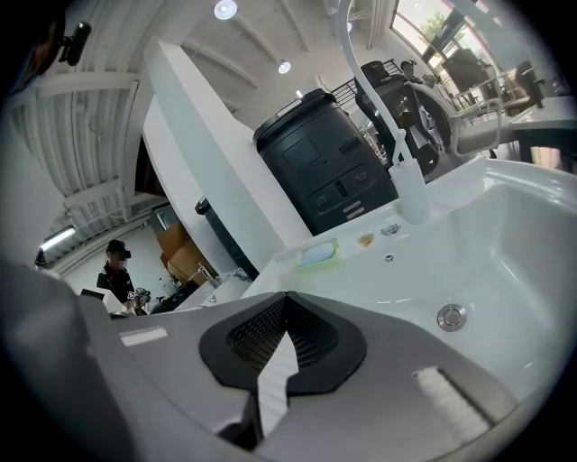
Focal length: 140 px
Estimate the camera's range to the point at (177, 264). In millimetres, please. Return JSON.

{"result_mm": 1073}

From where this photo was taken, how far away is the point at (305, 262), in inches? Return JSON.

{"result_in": 13}

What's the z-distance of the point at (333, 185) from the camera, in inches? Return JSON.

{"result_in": 25}

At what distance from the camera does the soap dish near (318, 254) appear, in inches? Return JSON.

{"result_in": 12}

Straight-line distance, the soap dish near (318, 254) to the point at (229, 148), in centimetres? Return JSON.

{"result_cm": 48}

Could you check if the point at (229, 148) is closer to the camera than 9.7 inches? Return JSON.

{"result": false}

